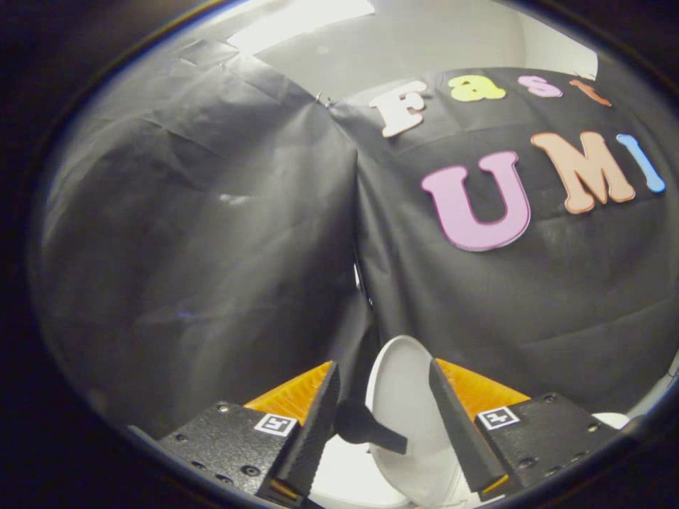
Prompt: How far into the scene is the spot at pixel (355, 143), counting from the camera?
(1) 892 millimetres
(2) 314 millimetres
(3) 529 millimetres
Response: (1) 892 millimetres

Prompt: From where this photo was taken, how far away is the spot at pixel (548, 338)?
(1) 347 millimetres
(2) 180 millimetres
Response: (1) 347 millimetres

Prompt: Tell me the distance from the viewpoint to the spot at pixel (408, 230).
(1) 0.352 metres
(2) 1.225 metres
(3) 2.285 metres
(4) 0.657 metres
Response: (4) 0.657 metres

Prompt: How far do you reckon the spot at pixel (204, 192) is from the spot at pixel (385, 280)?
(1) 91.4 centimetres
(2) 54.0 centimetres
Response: (2) 54.0 centimetres

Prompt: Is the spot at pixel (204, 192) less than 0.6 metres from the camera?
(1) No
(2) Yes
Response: (2) Yes

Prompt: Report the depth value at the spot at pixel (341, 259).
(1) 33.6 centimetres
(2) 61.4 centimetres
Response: (2) 61.4 centimetres

